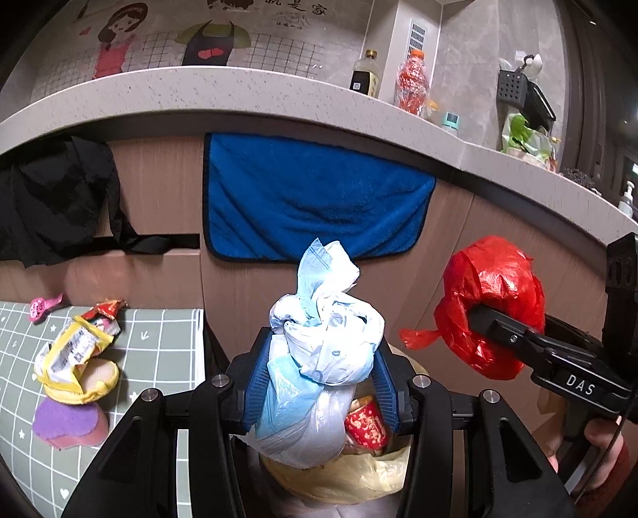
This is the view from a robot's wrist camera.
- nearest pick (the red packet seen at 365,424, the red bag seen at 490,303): The red bag
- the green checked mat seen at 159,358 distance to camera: 251 mm
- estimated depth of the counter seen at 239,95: 205 mm
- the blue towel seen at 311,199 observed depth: 316 mm
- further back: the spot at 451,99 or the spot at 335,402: The spot at 451,99
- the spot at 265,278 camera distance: 366 mm
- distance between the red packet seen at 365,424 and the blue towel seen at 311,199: 334 mm
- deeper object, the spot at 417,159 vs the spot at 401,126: The spot at 417,159
